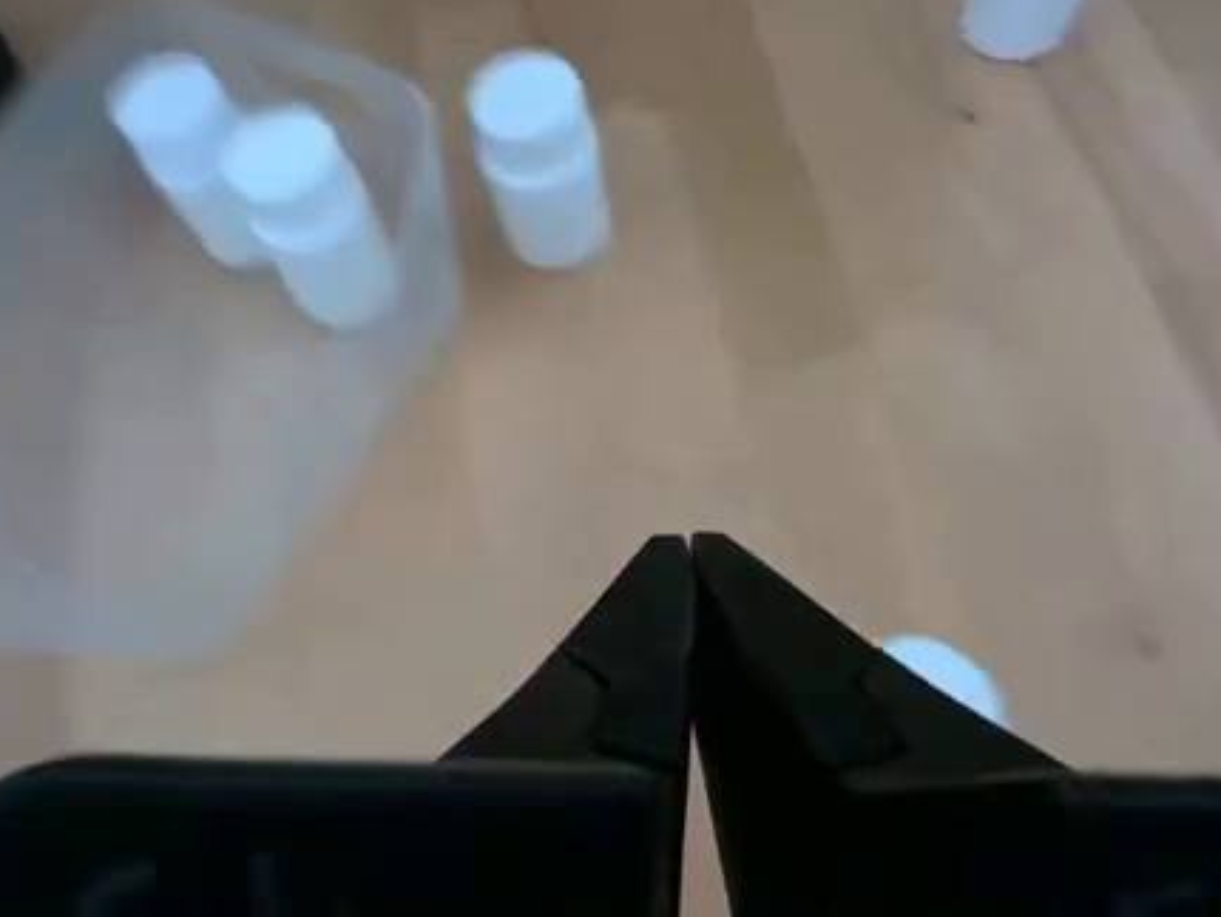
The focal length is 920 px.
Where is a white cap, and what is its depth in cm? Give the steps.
Location: (171, 109)
Edges: (139, 63), (215, 170)
Apparent size = √((215 − 139)² + (170 − 63)²) = 131 px
Real size ≈ 4.4 cm
Distance from the camera = focal length × real size / apparent size = 920 × 4.4 / 131 = 30.9 cm
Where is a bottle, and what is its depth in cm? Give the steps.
Location: (529, 109)
Edges: (520, 49), (558, 267)
Apparent size = √((558 − 520)² + (267 − 49)²) = 221 px
Real size ≈ 7.5 cm
Distance from the camera = focal length × real size / apparent size = 920 × 7.5 / 221 = 31.2 cm
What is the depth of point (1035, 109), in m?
0.344
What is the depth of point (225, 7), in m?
0.424
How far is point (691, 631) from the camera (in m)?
0.080
